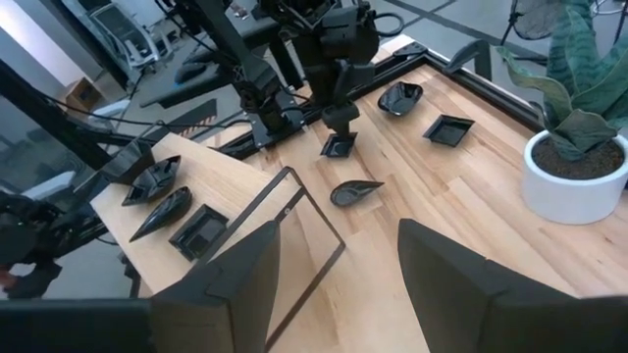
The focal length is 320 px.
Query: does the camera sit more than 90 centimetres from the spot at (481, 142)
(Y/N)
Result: N
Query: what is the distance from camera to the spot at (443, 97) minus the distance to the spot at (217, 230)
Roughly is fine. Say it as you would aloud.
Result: Twenty-five centimetres
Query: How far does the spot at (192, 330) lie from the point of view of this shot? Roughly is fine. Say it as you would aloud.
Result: Four centimetres
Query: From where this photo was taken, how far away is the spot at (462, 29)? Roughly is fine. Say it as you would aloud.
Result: Two hundred thirty-seven centimetres
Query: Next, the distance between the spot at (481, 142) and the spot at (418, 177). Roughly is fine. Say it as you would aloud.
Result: Twelve centimetres
